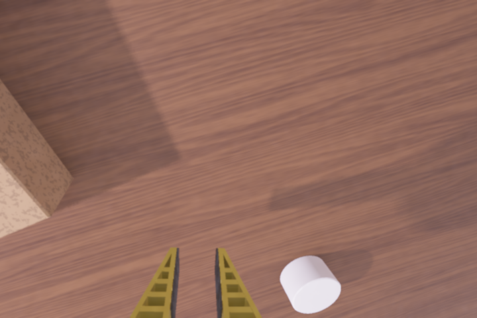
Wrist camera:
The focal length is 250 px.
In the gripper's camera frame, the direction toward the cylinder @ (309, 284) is down.
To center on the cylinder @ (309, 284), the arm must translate right.
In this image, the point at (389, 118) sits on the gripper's right.
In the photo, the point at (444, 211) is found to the right of the gripper.
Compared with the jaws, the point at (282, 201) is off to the right.
